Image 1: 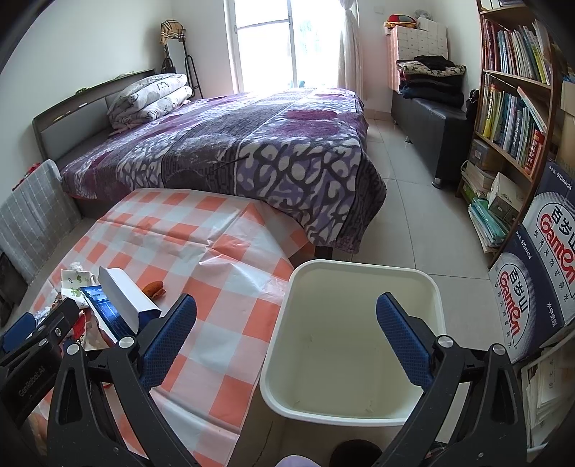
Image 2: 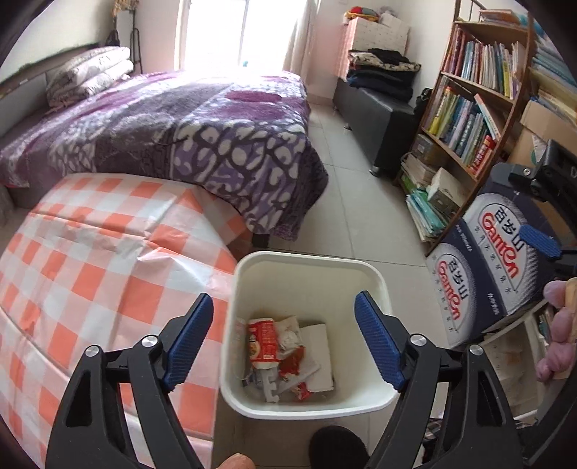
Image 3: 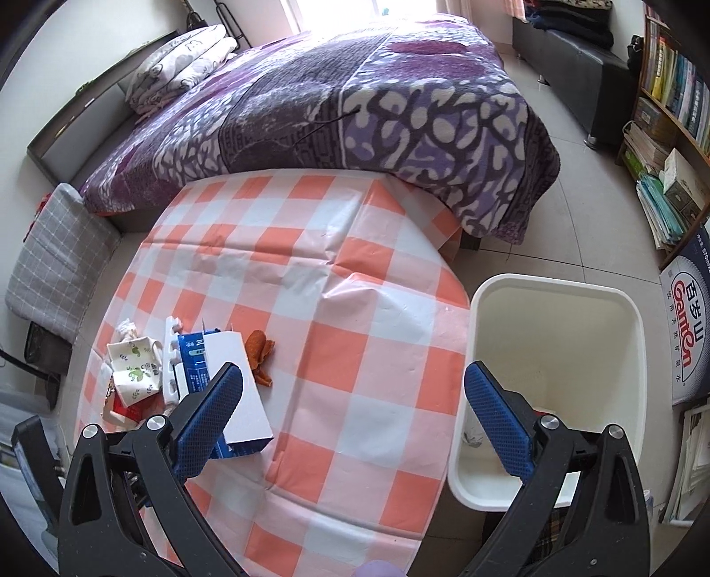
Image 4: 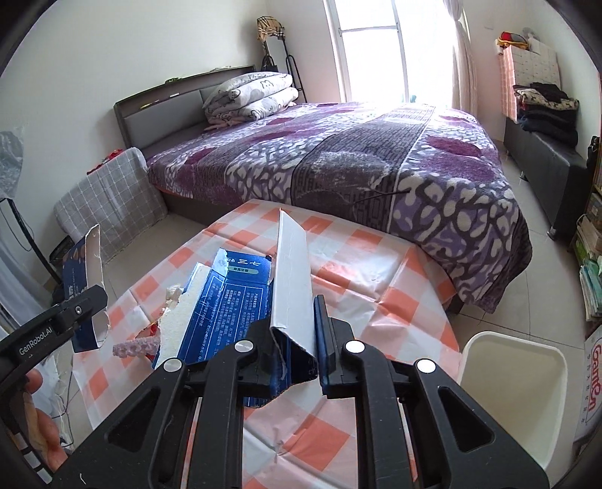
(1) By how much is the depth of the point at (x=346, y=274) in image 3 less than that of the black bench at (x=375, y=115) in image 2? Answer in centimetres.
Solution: 70.9 cm
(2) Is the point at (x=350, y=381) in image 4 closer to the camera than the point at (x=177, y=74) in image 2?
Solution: Yes
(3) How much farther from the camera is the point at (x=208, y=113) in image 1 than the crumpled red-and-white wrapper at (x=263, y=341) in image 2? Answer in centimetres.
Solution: 59.1 cm
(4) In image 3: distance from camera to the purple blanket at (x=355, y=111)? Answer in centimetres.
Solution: About 34.7 cm
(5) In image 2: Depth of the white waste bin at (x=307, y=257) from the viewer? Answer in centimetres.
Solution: About 33.1 cm
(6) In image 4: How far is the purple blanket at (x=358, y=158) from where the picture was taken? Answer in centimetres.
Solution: About 53.1 cm
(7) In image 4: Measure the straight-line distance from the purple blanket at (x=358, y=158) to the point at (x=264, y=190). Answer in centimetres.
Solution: About 28.0 cm
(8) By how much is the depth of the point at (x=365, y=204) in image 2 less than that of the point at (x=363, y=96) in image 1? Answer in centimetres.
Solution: 99.6 cm
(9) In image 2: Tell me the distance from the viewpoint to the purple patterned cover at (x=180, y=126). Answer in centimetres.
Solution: About 41.1 cm
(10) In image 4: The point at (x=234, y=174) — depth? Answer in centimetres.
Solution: About 71.4 cm
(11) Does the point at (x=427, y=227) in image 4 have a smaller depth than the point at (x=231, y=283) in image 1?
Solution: No
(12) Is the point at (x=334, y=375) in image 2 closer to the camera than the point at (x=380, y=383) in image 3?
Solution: No
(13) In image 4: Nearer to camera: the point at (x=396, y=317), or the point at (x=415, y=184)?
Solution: The point at (x=396, y=317)
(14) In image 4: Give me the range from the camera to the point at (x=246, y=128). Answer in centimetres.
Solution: About 133.2 cm
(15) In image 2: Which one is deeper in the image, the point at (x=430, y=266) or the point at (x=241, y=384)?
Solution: The point at (x=430, y=266)
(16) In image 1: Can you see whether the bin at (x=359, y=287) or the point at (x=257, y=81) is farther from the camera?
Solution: The point at (x=257, y=81)
